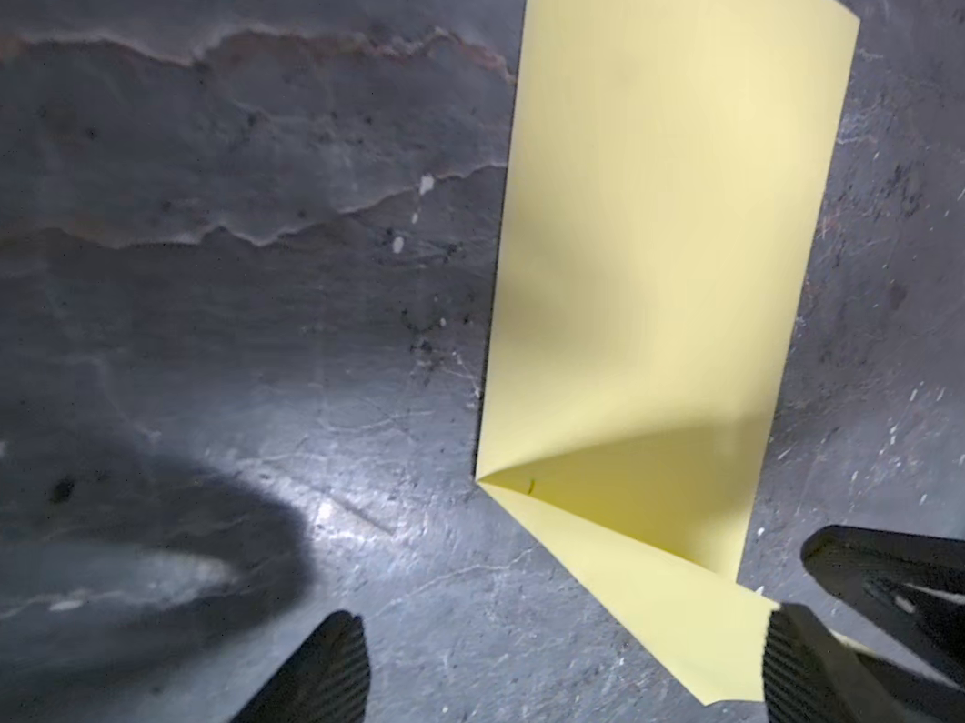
To grab the paper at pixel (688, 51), do I steer left or right? Answer in a sentence. With respect to the fingers, the paper is located on the right.
How far ahead, along the approach direction, is the paper from the gripper fingers, in centimeters? Answer in a sentence. The remaining forward travel before the fingers are even with the paper is 6.9 cm.
Per the end effector's camera, does it need to go up or down to point at the paper? Answer in a sentence. To point straight at the paper, the robot's hand shifts in its camera picture up.
